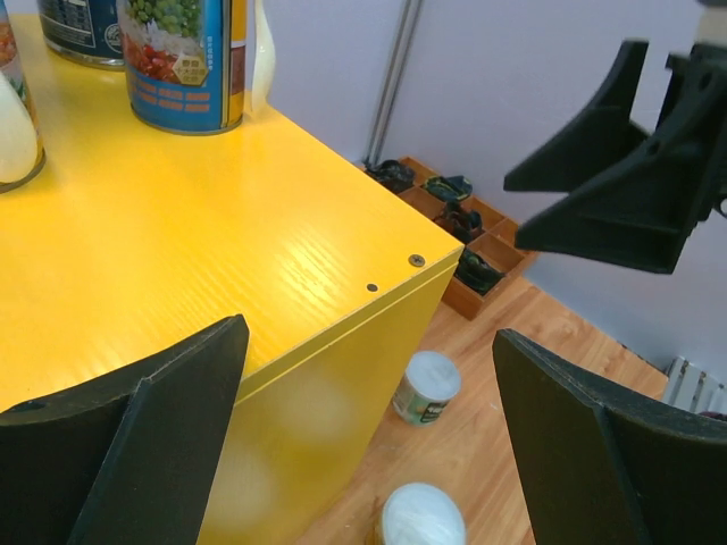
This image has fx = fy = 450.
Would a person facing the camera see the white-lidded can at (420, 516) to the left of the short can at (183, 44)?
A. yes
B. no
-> A.
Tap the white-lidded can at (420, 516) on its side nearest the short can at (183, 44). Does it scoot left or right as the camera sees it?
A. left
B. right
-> B.
